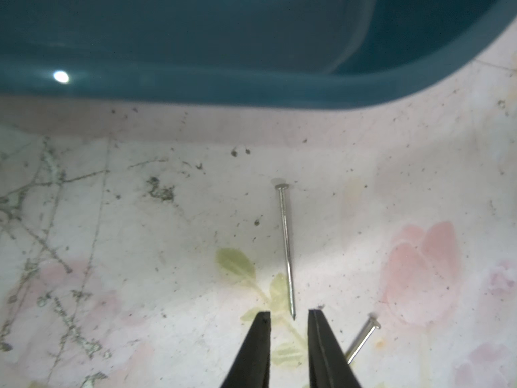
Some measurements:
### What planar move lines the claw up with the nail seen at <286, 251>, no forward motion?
left: 0.1 inches and up: 0.3 inches

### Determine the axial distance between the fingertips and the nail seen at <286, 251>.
approximately 1.3 inches

